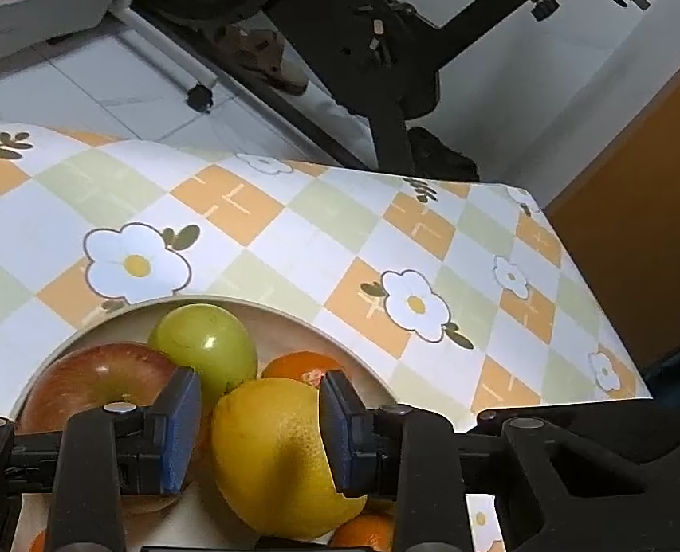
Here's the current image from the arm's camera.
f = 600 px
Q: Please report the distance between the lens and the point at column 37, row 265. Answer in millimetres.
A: 257 mm
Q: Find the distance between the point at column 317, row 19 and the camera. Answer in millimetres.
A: 1127 mm
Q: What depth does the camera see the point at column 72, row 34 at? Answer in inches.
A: 43 in
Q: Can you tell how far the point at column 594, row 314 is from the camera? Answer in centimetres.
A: 52 cm
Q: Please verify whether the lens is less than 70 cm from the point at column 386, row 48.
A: no
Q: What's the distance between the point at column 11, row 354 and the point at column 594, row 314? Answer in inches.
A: 19 in
